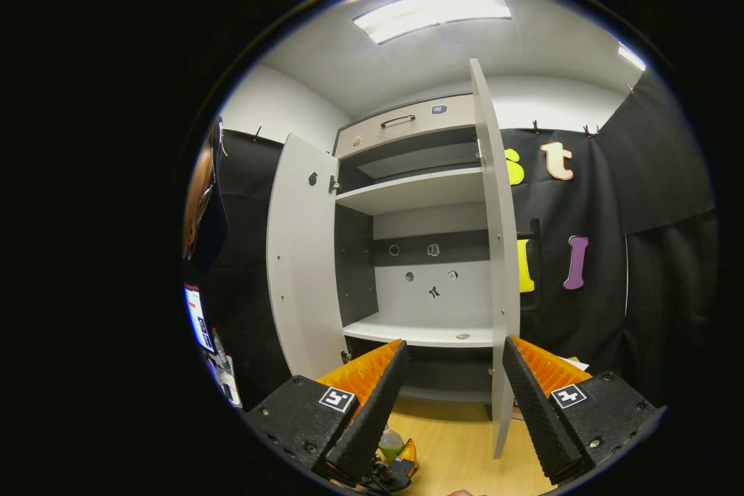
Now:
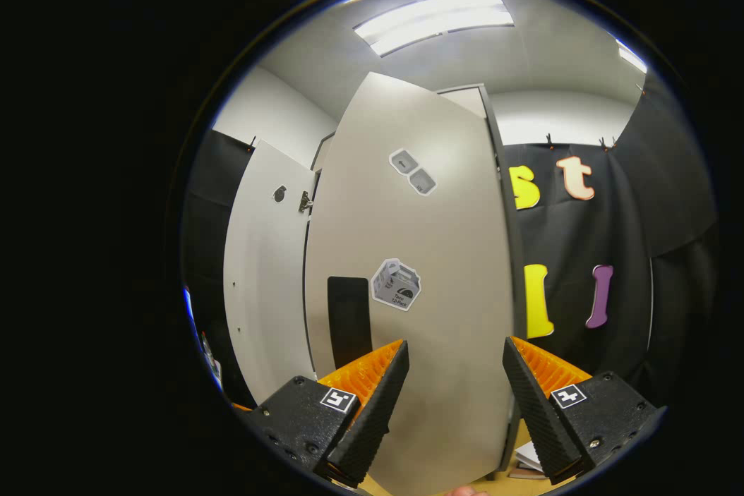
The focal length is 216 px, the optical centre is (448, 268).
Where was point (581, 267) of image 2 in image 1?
[559, 236]
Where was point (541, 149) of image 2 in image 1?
[527, 133]
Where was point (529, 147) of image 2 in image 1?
[516, 131]
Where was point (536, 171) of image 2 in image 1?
[522, 153]
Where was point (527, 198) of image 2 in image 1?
[512, 177]
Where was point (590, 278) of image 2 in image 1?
[566, 246]
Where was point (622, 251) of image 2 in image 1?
[598, 226]
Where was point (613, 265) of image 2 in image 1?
[588, 237]
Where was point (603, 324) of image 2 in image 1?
[579, 288]
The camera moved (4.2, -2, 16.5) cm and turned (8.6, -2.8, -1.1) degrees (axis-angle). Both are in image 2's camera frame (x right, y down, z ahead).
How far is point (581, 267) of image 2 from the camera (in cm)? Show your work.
Match in image 1: (559, 236)
Lens distortion: too large to triangulate
Estimated depth ≈ 69.0 cm
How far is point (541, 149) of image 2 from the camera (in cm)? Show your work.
Match in image 1: (527, 133)
Lens distortion: too large to triangulate
Estimated depth ≈ 76.2 cm
